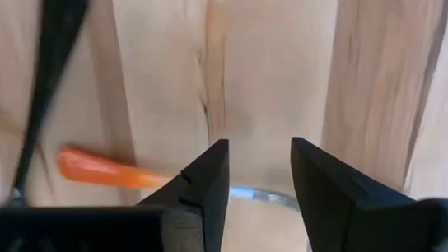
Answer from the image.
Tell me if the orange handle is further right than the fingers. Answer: No.
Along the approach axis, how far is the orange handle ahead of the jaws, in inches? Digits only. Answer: 0.5
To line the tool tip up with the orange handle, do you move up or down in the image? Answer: down
